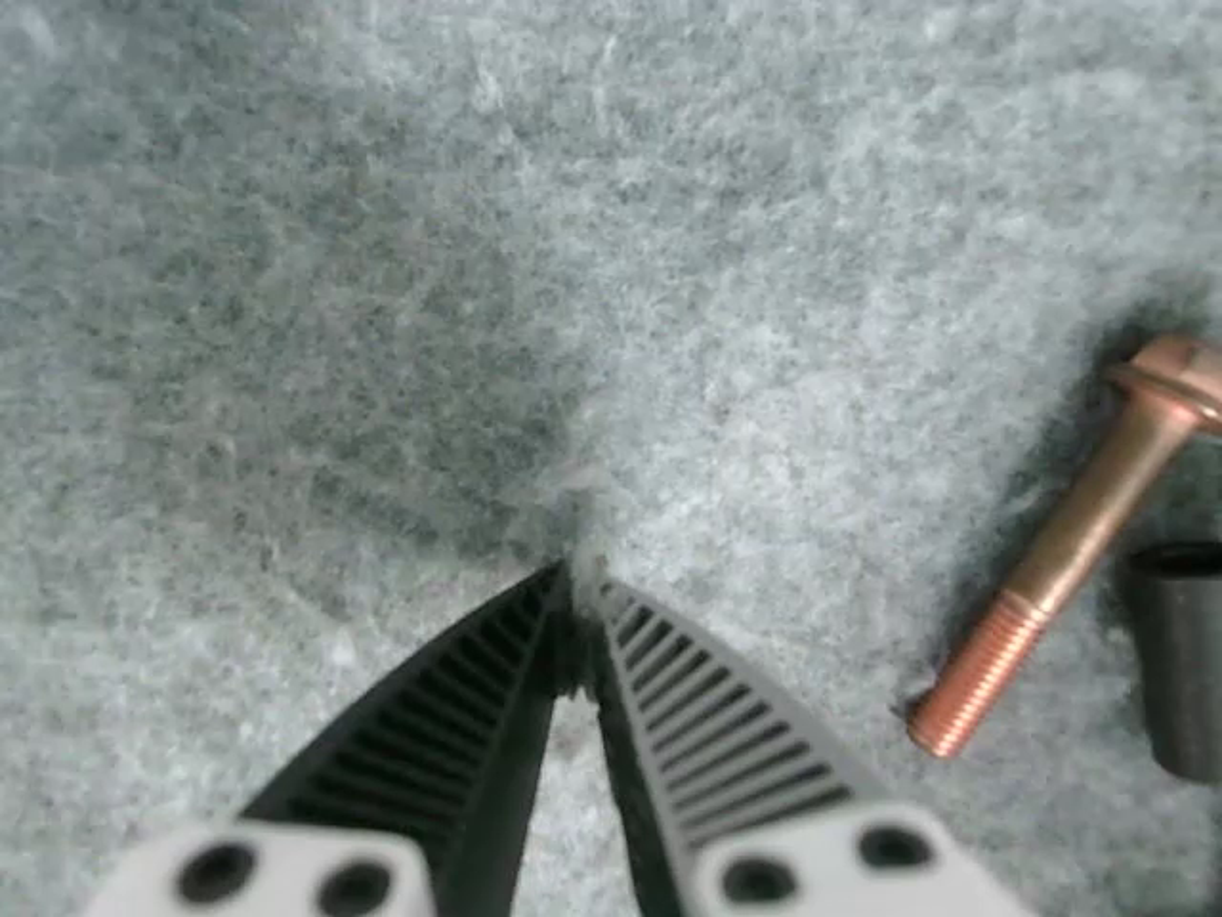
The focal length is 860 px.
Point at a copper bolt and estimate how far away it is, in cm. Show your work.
Pixel: (1068, 554)
Edge pixels: (917, 701), (1212, 346)
Size in pixels = √((1212 − 917)² + (701 − 346)²) = 462 px
Actual size ≈ 7.1 cm
Depth = focal length × actual size ÷ size in pixels = 860 × 7.1 ÷ 462 = 13.2 cm
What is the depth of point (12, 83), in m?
0.132
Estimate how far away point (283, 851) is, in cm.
7.3
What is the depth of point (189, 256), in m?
0.134
